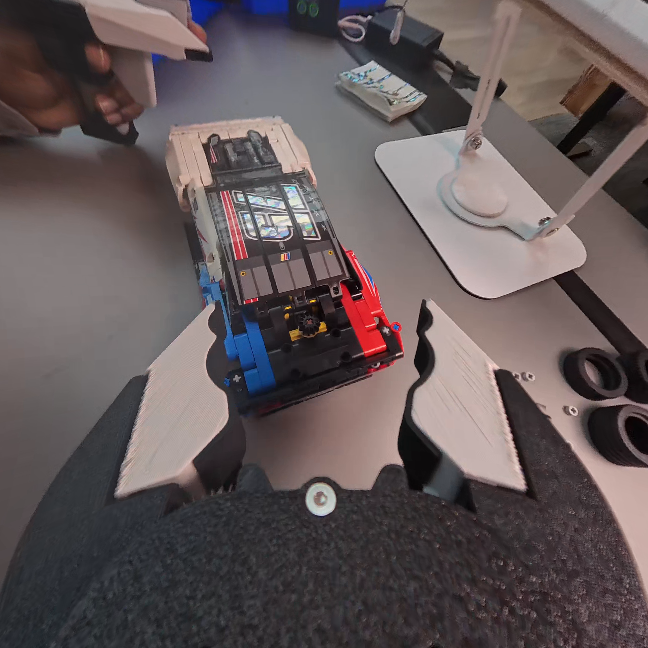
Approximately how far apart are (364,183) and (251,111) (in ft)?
0.552

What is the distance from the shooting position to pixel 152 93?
7.80 inches

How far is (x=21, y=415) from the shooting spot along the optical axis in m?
0.174

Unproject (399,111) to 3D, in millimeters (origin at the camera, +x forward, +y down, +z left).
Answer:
(347, -271, -96)

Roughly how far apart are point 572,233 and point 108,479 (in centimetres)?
42.4

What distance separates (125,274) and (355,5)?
0.628m

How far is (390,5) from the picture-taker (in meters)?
0.504

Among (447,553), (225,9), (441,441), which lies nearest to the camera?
(447,553)

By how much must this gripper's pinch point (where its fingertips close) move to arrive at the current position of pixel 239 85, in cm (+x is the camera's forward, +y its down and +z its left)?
(19.5, -29.1, 10.9)

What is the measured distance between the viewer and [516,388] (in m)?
0.081

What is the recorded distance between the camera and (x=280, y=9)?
17.27 inches

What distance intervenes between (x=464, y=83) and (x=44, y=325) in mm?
600

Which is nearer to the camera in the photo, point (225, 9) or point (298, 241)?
point (298, 241)

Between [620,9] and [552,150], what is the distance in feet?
1.004

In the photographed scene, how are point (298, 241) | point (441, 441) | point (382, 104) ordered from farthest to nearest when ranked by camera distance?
1. point (382, 104)
2. point (298, 241)
3. point (441, 441)

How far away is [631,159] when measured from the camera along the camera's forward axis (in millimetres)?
1679

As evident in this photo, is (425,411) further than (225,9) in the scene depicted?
No

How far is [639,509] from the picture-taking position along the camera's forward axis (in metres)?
0.196

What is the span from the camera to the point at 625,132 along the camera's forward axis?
1801 millimetres

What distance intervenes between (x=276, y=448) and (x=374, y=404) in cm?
7.7

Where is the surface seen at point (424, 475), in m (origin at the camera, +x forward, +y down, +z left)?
(0.070, 0.039, -0.026)

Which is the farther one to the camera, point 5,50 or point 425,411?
point 5,50

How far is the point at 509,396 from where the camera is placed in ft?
0.257

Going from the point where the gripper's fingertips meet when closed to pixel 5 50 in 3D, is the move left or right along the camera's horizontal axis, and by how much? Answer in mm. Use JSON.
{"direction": "left", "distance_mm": 227}

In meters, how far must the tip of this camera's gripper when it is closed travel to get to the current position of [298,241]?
0.046

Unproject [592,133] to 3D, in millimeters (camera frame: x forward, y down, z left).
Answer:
(1745, -1221, -1725)

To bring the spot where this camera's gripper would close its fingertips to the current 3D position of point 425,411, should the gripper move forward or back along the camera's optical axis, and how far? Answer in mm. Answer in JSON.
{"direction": "back", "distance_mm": 79}
